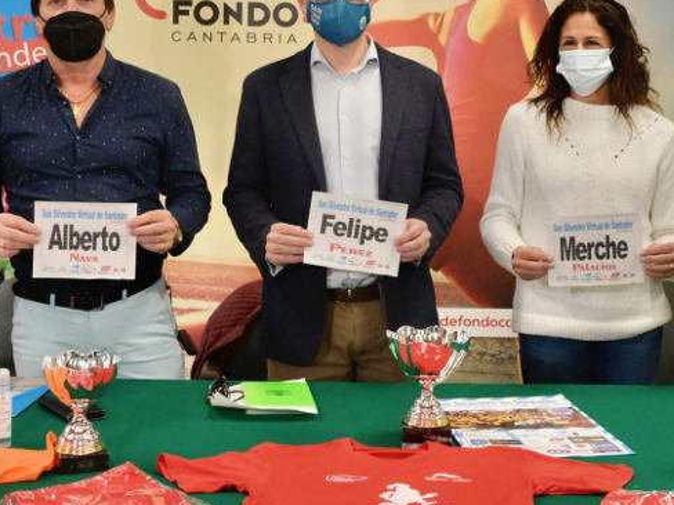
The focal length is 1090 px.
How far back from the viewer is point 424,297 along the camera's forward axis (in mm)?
2903

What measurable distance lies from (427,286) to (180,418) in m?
0.93

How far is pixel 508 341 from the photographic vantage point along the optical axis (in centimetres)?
455

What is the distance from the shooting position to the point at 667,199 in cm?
295

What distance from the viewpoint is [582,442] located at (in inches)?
81.0

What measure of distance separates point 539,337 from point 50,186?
1.32 metres

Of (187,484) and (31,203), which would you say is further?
(31,203)

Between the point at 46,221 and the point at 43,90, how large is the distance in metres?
0.43

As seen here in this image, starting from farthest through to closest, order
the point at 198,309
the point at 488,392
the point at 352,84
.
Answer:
1. the point at 198,309
2. the point at 352,84
3. the point at 488,392

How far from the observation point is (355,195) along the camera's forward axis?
9.30 ft

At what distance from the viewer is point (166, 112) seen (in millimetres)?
2835

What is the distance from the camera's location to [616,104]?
2.98m

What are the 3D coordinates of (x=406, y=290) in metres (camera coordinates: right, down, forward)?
(0.18, 0.10, 2.87)

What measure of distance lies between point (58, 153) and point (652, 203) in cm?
158

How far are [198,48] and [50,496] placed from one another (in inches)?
118

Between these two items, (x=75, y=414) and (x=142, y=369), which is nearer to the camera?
(x=75, y=414)

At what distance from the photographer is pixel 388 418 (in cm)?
224

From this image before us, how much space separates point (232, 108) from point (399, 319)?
6.22 ft

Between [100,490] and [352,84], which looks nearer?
[100,490]

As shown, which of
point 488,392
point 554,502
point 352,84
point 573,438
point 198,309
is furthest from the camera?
point 198,309

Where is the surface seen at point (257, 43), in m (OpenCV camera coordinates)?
(-0.33, -0.86, 4.49)

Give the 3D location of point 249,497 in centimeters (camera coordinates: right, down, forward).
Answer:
(-14, 38, 172)

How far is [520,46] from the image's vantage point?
4.50 metres
